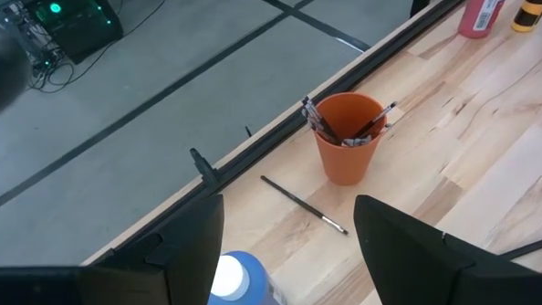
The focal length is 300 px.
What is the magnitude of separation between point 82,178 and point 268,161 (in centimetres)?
160.7

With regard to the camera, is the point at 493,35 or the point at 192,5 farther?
the point at 192,5

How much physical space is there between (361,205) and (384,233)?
17mm

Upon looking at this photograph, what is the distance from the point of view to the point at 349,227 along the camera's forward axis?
14.51 inches

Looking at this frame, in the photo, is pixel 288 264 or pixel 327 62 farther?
pixel 327 62

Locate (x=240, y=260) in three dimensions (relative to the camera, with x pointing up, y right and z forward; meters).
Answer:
(-0.083, -0.024, 0.227)

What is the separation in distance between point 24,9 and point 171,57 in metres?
1.03

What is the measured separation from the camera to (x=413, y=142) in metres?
0.42

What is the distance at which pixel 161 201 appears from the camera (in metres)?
1.47

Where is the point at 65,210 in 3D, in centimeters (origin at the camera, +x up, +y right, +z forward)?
(-30.7, -109.0, 154.1)

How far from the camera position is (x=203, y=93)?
187.4 cm

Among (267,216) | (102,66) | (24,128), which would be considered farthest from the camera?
(102,66)

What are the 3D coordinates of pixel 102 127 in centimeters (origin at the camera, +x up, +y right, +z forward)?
(16.1, -107.5, 186.7)

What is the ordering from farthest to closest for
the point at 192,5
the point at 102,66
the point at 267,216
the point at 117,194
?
the point at 192,5 > the point at 102,66 > the point at 117,194 > the point at 267,216

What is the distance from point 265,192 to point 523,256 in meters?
0.30

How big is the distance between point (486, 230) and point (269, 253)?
25.4 cm

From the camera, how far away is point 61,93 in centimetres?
215.6

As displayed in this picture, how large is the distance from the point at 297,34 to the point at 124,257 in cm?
217.6

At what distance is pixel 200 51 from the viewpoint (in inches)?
84.44

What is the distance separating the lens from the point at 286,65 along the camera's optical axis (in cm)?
189.1

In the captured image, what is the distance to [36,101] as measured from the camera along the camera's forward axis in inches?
84.69

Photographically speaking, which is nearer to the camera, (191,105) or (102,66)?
(191,105)

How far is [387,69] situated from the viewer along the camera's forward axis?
510mm
